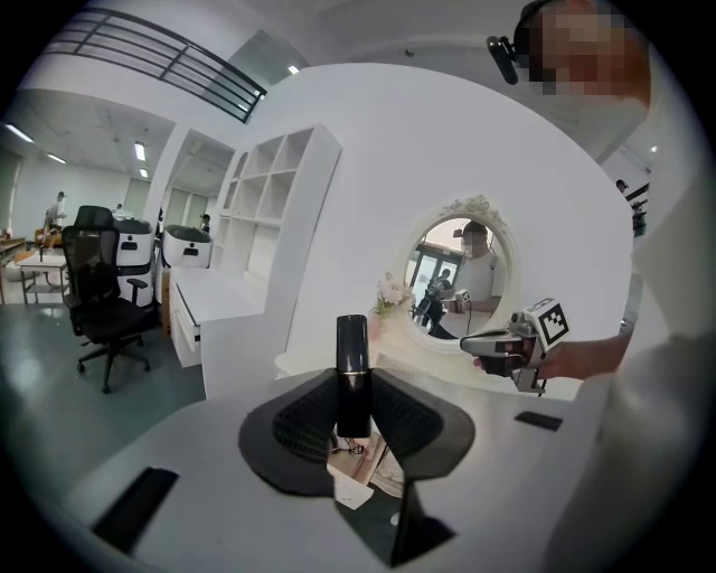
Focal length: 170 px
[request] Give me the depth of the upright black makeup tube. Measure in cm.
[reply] 10.6 cm
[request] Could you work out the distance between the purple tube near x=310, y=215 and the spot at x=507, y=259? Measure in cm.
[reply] not in this picture
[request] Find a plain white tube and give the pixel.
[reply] not in the image
